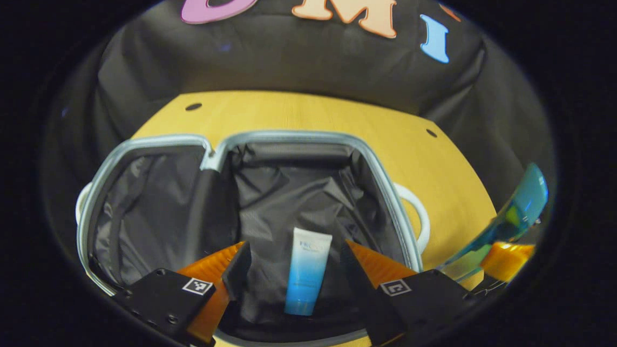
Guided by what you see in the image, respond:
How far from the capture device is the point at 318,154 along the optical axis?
10.16 inches

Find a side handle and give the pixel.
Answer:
(421, 213)

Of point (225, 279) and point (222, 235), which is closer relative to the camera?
point (225, 279)

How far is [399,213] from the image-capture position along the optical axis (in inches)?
7.06

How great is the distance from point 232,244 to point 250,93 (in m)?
0.518

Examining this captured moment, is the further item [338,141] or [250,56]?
[250,56]

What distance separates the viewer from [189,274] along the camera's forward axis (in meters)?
0.066

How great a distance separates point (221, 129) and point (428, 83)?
766 mm

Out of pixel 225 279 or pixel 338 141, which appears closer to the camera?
pixel 225 279

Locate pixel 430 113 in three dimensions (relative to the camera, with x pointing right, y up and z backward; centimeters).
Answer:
(56.6, 31.5, -60.2)

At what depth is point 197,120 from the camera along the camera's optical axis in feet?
1.173

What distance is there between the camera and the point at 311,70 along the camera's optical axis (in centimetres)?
45.1

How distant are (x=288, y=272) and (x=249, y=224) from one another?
0.287 ft

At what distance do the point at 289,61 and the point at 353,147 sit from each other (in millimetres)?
387

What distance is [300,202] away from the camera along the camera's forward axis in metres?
0.244

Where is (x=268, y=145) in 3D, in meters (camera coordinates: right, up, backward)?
(-0.057, 0.046, -0.242)

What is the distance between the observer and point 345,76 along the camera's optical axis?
0.476 metres

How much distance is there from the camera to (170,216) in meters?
0.167

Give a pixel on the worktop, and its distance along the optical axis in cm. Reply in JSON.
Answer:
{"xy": [330, 118], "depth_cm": 45.2}
